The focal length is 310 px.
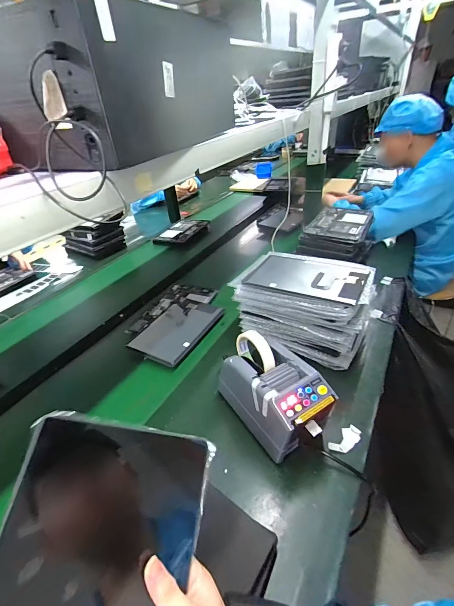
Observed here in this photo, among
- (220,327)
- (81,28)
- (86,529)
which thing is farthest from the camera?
(220,327)

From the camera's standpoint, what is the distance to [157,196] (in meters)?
1.842

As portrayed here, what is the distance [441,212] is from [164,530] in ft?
4.650

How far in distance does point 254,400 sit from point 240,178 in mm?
1947

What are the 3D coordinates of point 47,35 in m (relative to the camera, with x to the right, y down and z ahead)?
(-0.196, -0.292, 0.338)

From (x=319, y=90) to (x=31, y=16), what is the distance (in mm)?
883

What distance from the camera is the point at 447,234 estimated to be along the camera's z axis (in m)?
1.297

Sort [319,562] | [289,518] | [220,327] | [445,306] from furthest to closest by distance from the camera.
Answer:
[445,306] → [220,327] → [289,518] → [319,562]

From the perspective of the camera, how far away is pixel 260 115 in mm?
923

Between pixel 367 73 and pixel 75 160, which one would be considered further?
pixel 367 73

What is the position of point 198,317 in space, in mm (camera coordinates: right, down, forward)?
(-82, 40, 883)

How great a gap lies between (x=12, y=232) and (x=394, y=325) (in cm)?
84.1

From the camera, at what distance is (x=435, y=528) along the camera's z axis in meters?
0.983

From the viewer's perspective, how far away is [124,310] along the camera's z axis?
3.103 ft

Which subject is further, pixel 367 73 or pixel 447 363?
pixel 367 73

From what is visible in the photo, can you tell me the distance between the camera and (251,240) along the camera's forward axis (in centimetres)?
149.5

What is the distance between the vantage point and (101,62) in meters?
0.350

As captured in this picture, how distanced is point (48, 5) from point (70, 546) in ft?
2.520

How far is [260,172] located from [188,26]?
182.9 cm

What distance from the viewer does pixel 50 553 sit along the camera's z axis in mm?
515

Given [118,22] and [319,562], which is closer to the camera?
[118,22]

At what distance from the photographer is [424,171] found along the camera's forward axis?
1203 millimetres

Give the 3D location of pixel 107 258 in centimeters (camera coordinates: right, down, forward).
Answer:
(-51.9, -19.3, 134.0)
